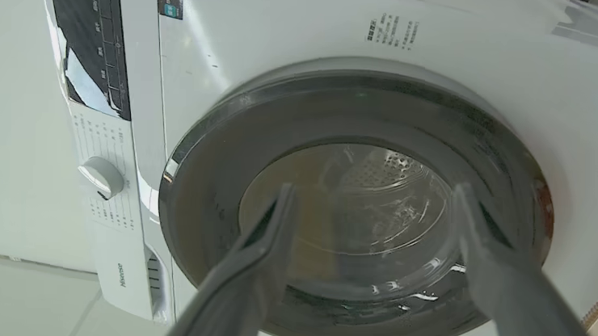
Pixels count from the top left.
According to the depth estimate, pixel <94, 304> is 59.9 in from the camera.
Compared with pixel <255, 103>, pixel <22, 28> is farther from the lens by 28.6 in.
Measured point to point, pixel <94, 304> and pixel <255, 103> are 55.8 in apart.
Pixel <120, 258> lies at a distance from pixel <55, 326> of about 40.3 in.
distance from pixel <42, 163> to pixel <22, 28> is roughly 16.8 in
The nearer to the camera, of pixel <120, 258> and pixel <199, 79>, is pixel <199, 79>.
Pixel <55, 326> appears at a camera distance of 57.2 in.
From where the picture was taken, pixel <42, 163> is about 53.9 in away.
